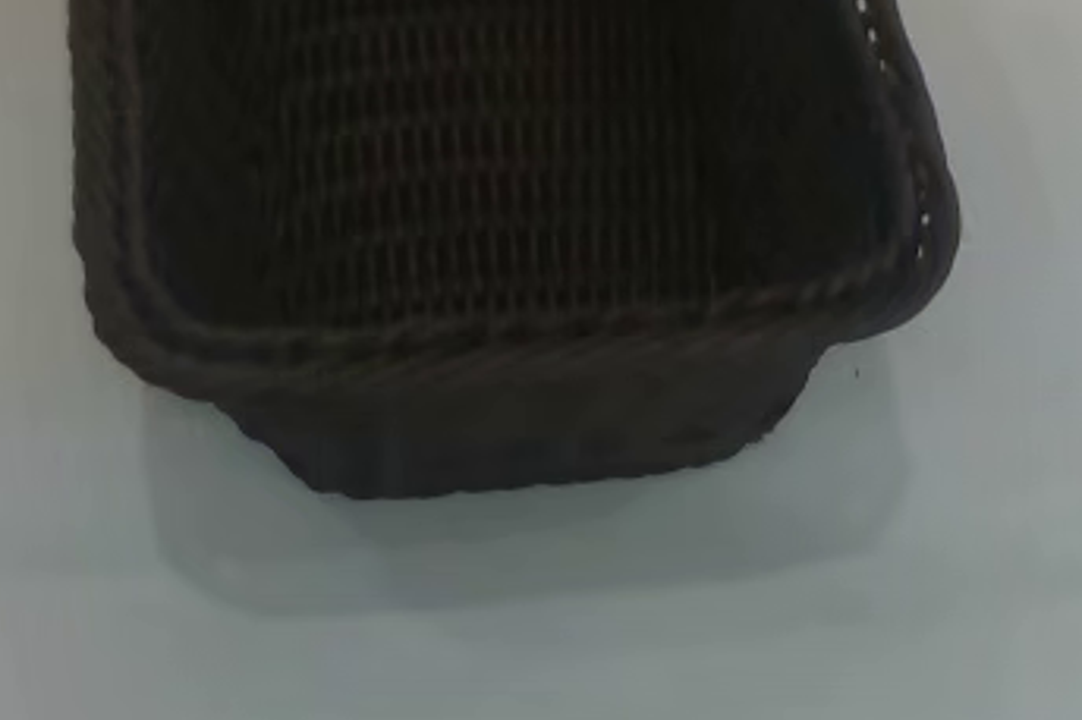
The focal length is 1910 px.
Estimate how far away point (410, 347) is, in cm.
39.6
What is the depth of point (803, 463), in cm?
51.9
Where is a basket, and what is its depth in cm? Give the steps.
Position in the image: (501, 400)
Edges: (73, 166), (948, 166)
Size in the image = 948 - 73 = 875 px
Real size ≈ 19.1 cm
Depth = focal length · real size / size in the image = 1910 · 19.1 / 875 = 41.7 cm
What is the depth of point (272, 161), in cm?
54.3
